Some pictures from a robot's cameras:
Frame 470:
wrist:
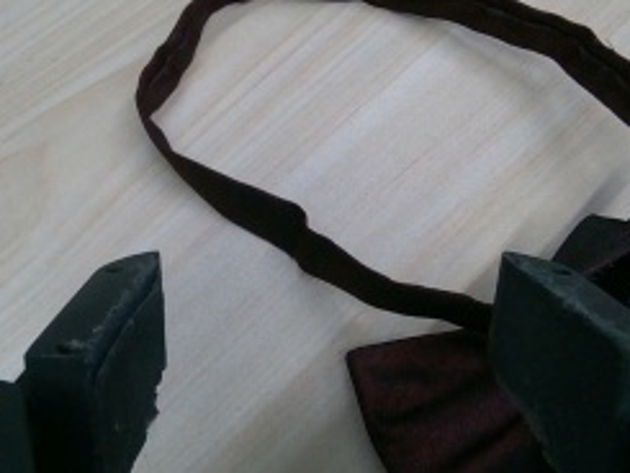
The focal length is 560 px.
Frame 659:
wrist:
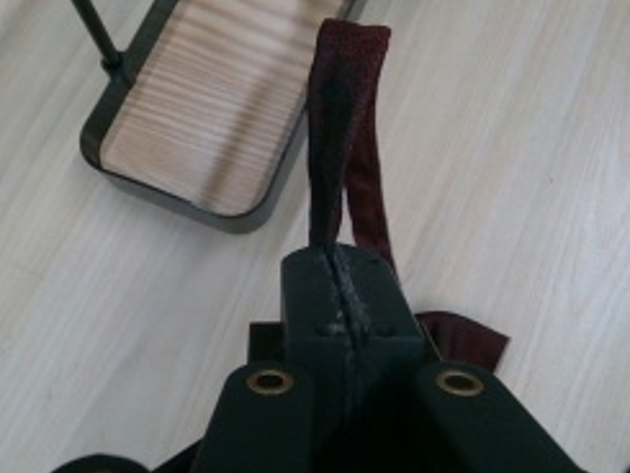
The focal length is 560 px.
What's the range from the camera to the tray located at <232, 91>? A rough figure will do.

30 centimetres

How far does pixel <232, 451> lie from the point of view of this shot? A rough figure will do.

6 centimetres

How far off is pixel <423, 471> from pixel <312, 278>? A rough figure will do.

4 centimetres

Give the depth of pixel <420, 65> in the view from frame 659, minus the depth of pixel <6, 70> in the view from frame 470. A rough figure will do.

13 centimetres

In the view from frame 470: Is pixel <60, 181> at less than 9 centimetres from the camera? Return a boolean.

false

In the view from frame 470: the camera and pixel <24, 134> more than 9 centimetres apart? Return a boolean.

true

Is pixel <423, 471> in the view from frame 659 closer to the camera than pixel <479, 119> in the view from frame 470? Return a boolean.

true

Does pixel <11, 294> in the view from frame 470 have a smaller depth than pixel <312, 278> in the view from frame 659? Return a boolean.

false

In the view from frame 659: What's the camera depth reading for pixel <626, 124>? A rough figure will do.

30 centimetres

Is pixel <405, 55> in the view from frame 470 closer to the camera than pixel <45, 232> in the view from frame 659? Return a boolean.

true

